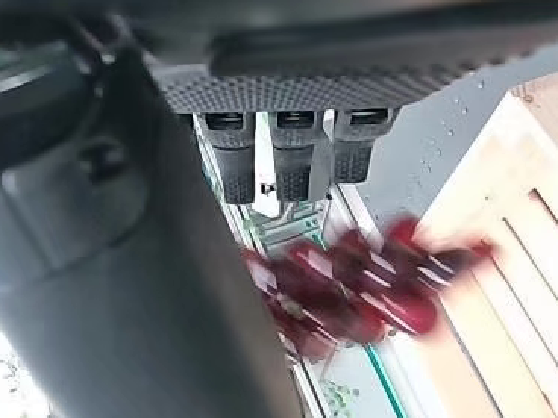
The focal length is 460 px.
- What's the depth of the surface at (326, 176) in this frame? [inches]
= 7.1
- Please identify which of the surface at (149, 315) and the surface at (291, 349) is nearest the camera.
= surface at (149, 315)
- what depth is the surface at (404, 100) at
[inches]
= 3.9
- Find which of the surface at (490, 203) and the surface at (166, 74) lies farther from the camera.
= surface at (490, 203)
- Say how far the surface at (291, 349) is from the surface at (326, 176). [inches]
= 3.2
- Is the surface at (261, 53) at less than 5.1 in from the camera?
= Yes.
